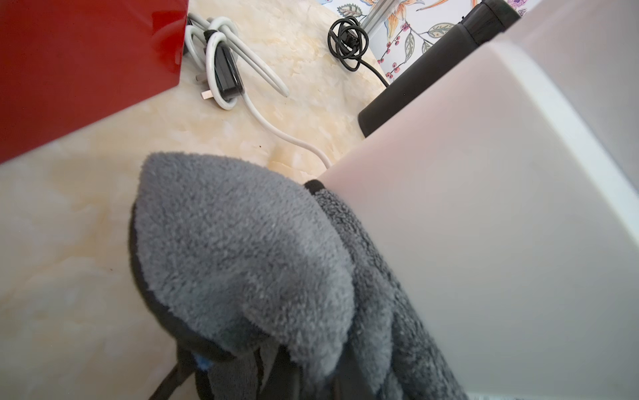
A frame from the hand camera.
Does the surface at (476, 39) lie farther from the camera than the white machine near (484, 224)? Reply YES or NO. YES
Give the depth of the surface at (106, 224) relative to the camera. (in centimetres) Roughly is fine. 14cm from the camera.
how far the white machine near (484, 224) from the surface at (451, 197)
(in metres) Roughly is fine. They're about 0.01m apart.
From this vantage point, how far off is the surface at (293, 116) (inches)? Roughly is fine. The surface at (293, 116) sits about 12in away.
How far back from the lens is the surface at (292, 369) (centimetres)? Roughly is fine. About 6cm from the camera.
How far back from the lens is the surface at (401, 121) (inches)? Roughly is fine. That's 3in.
